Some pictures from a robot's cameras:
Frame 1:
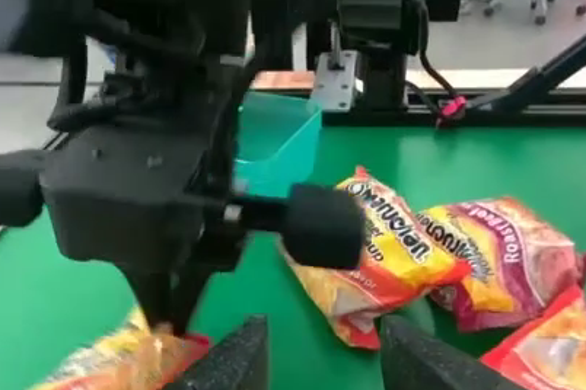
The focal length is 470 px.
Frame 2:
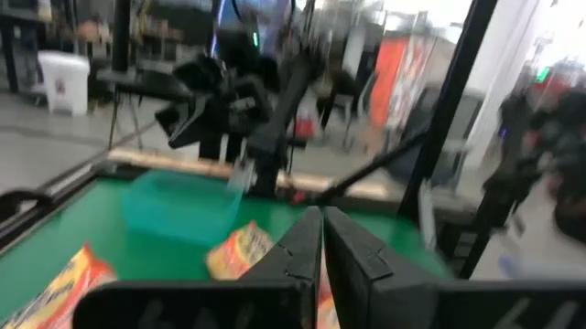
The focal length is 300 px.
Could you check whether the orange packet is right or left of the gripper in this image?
left
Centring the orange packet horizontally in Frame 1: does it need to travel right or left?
left
